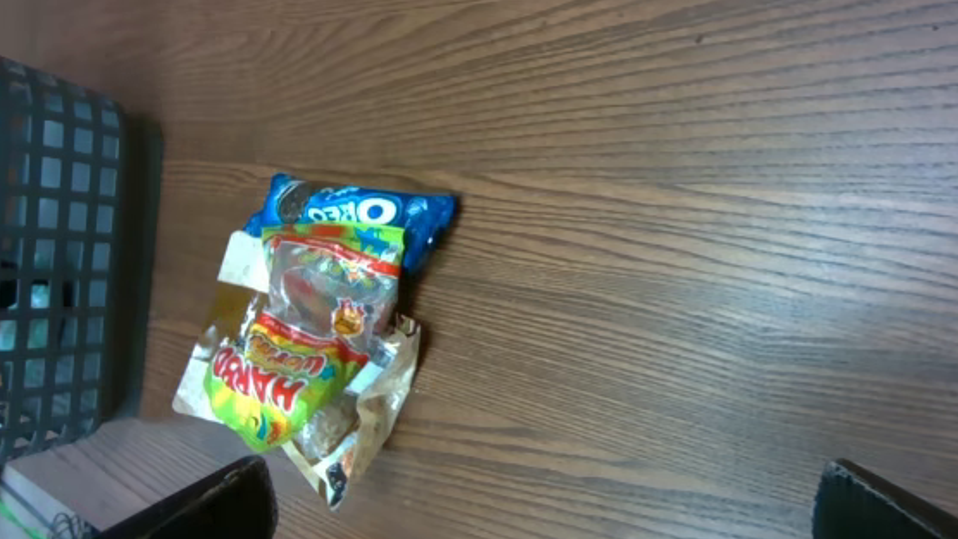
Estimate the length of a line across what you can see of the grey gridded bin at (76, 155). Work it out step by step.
Actual span ≈ 34.4 cm
Edge pixels: (78, 86), (78, 436)
Apparent span = 436 − 86 = 350 px
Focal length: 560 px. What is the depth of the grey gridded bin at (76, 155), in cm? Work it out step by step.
Distance from the camera = focal length × actual span ÷ apparent span = 560 × 34.4 ÷ 350 = 55.0 cm
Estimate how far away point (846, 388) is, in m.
0.279
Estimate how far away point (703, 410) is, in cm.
31.3
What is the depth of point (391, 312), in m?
0.394
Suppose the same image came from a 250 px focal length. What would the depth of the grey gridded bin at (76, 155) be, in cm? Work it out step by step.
Distance from the camera = focal length × actual span ÷ apparent span = 250 × 34.4 ÷ 350 = 24.6 cm
